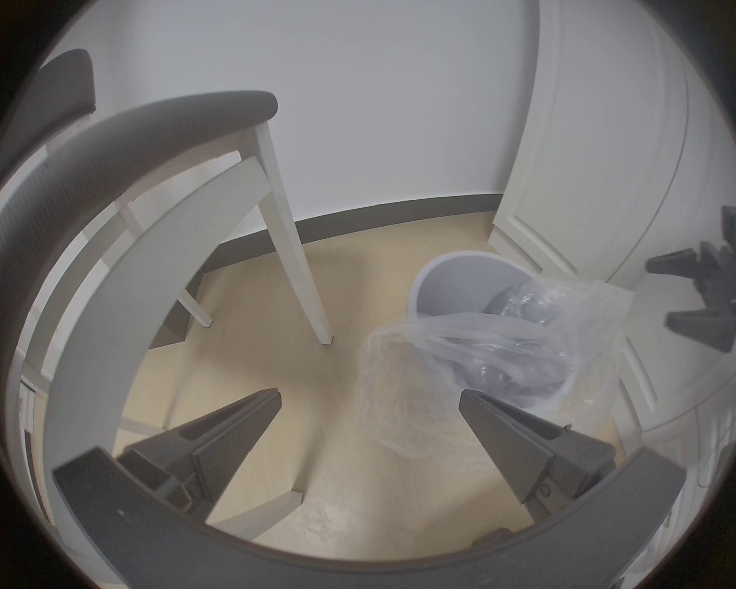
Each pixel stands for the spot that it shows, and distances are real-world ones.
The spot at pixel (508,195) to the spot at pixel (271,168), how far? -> 66.0 cm
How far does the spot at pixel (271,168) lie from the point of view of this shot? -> 16.0 cm
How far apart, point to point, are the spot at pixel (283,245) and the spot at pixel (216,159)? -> 45.8 cm
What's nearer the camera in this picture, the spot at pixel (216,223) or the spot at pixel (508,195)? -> the spot at pixel (216,223)
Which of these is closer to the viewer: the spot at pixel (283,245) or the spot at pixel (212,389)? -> the spot at pixel (283,245)
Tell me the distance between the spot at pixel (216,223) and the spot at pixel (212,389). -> 45.8 cm
